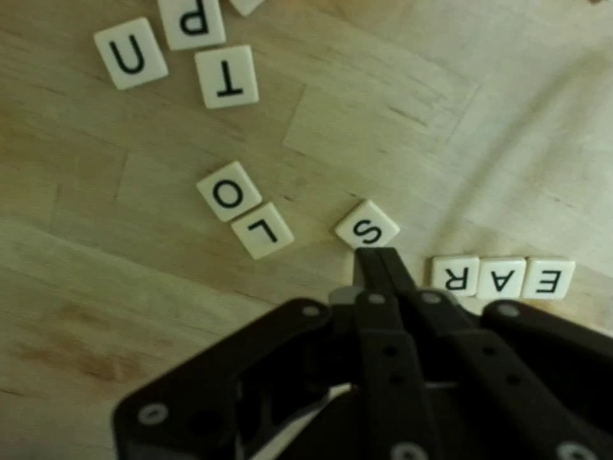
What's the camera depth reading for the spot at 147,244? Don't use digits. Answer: nineteen centimetres
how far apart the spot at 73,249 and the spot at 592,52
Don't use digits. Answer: twenty centimetres
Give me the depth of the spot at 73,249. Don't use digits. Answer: nineteen centimetres
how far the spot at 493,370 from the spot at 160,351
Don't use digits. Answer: sixteen centimetres
